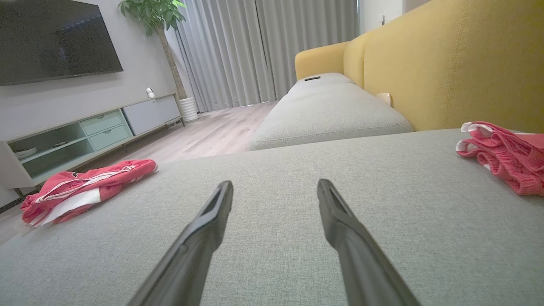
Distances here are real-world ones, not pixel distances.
**The spot at pixel column 249, row 216 is how far from the spot at pixel column 128, row 49? Tell me briefly.**
Straight line: 140 inches.

**If I'm looking through this camera, how far away is the spot at pixel column 128, row 49? Tell me briefly.**
Roughly 109 inches from the viewpoint.

**which one is more distant the spot at pixel column 249, row 216 or the spot at pixel column 161, row 87
Tell me briefly.**
That would be the spot at pixel column 161, row 87.

**What depth would a depth sensor at the camera report for the spot at pixel column 319, row 291? Tell me briefly.**
About 7 inches.

**Need depth of the spot at pixel column 470, row 239 from the camera. Tell me briefly.**
Around 8 inches.

